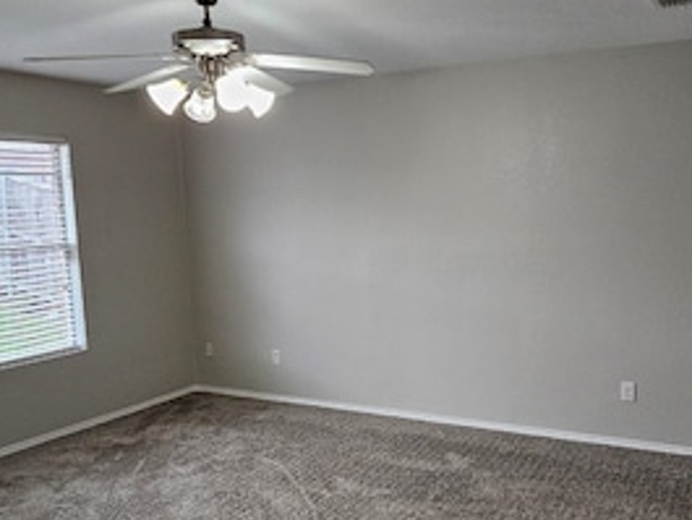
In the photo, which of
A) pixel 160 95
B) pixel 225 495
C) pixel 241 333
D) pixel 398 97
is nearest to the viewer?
pixel 160 95

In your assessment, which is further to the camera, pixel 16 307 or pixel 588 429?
pixel 16 307

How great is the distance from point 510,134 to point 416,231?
0.91m

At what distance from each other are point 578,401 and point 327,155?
237 centimetres

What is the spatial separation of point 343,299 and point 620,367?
2.01 metres

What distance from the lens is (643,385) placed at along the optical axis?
12.7 ft

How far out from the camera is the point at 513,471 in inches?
147

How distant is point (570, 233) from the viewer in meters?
4.02

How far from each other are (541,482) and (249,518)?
1484mm

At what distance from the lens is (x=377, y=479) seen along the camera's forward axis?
3804 millimetres

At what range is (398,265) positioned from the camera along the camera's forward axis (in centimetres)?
478

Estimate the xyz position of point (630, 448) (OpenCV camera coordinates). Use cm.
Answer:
(168, 111, 391)

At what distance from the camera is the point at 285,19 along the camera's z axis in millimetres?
3347

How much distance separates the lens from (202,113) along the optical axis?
9.81ft

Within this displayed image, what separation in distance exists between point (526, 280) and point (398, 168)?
1.14 meters

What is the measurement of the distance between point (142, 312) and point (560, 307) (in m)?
3.09

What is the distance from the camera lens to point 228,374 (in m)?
5.78

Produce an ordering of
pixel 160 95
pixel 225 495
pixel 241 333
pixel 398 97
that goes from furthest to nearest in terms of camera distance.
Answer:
pixel 241 333, pixel 398 97, pixel 225 495, pixel 160 95

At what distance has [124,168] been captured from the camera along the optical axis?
5.33 m

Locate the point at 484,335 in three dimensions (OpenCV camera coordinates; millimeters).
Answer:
(907, 489, 4452)

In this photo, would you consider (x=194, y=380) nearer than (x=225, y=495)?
No

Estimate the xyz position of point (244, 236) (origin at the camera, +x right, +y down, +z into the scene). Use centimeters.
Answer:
(-73, -17, 553)

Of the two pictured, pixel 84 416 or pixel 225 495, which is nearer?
pixel 225 495
